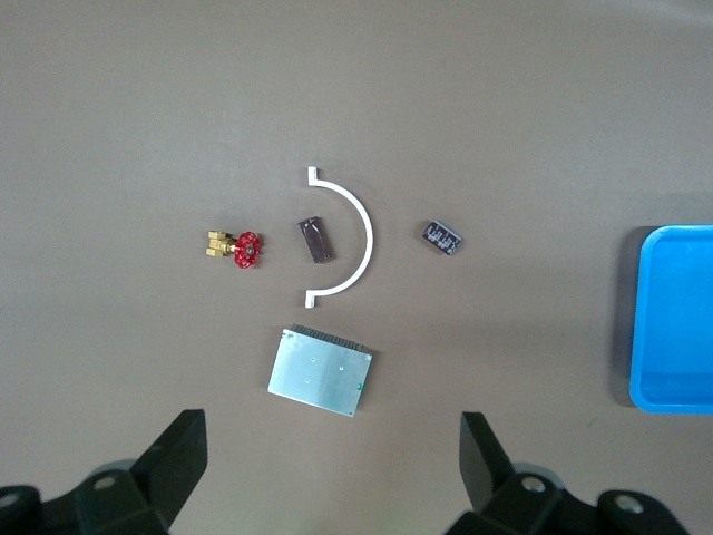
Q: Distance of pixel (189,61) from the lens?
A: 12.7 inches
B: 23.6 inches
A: B
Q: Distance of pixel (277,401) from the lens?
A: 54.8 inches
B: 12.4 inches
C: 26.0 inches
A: C
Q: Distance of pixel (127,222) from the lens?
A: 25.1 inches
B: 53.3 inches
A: A
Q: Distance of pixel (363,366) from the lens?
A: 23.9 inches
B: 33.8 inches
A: A
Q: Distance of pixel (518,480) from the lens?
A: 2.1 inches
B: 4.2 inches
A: B
